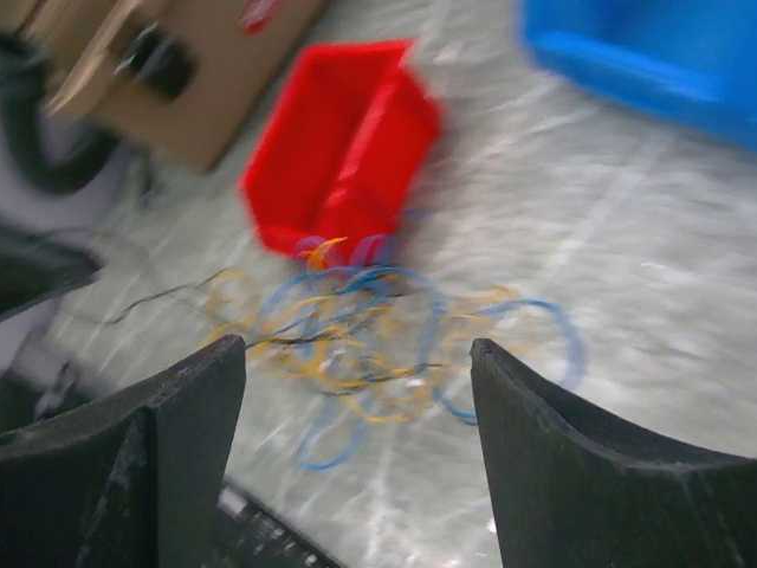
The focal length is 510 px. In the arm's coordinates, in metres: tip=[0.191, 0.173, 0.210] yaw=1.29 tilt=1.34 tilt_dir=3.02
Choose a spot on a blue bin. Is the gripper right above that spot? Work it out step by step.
Blue bin: pixel (744, 68)
Where the gripper would land: (558, 430)
Offset right in the picture ≈ 0.130 m
Offset up in the picture ≈ 0.149 m
Picture right, in the arm's axes = (cos(yaw), sin(yaw)) = (cos(1.29), sin(1.29)) = (0.277, 0.961)
Picture up, in the arm's axes = (-sin(yaw), cos(yaw)) = (-0.961, 0.277)
Move = offset right × picture right + offset up × picture up = 0.130 × (0.277, 0.961) + 0.149 × (-0.961, 0.277) = (-0.107, 0.166) m
Target = tip + move = (0.191, 0.173) + (-0.107, 0.166) = (0.084, 0.339) m
Length of the move = √((-0.107)² + 0.166²) = 0.197 m
Lined up (within 0.02 m)? 0.197 ≥ 0.02, so no
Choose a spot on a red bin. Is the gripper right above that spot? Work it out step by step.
Red bin: pixel (305, 162)
Where the gripper would land: (558, 430)
Offset right in the picture ≈ -0.184 m
Offset up in the picture ≈ 0.246 m
Picture right, in the arm's axes = (cos(yaw), sin(yaw)) = (cos(1.29), sin(1.29)) = (0.277, 0.961)
Picture up, in the arm's axes = (-sin(yaw), cos(yaw)) = (-0.961, 0.277)
Move = offset right × picture right + offset up × picture up = -0.184 × (0.277, 0.961) + 0.246 × (-0.961, 0.277) = (-0.287, -0.109) m
Target = tip + move = (0.191, 0.173) + (-0.287, -0.109) = (-0.096, 0.064) m
Length of the move = √((-0.287)² + (-0.109)²) = 0.307 m
Lined up (within 0.02 m)? 0.307 ≥ 0.02, so no
